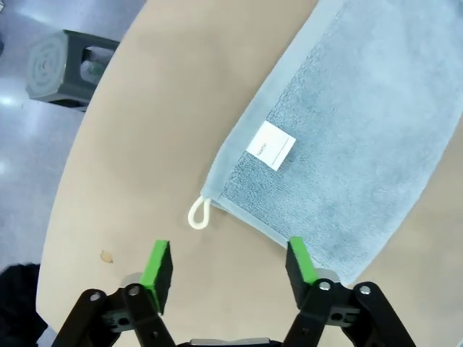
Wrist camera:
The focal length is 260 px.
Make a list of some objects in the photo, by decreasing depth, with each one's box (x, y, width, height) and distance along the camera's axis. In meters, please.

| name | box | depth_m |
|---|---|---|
| gray plastic stool | [26, 30, 93, 81] | 0.756 |
| light blue towel | [201, 0, 262, 283] | 0.202 |

